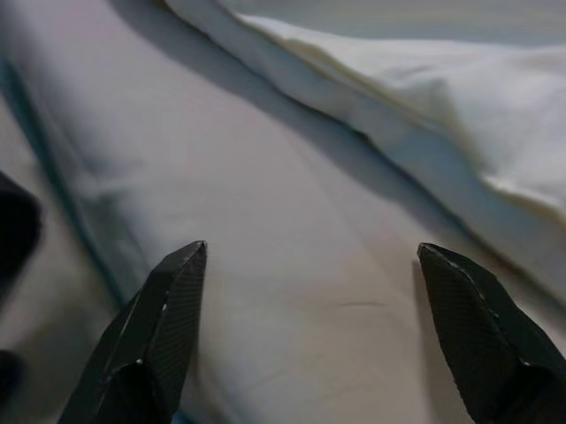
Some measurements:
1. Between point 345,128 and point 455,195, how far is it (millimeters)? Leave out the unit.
56
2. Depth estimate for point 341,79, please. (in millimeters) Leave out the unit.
136
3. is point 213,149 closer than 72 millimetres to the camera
no
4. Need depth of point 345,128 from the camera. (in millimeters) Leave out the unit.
153
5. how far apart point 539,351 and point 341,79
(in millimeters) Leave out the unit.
105
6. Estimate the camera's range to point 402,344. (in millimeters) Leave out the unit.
102
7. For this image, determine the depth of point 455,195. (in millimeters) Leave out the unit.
114
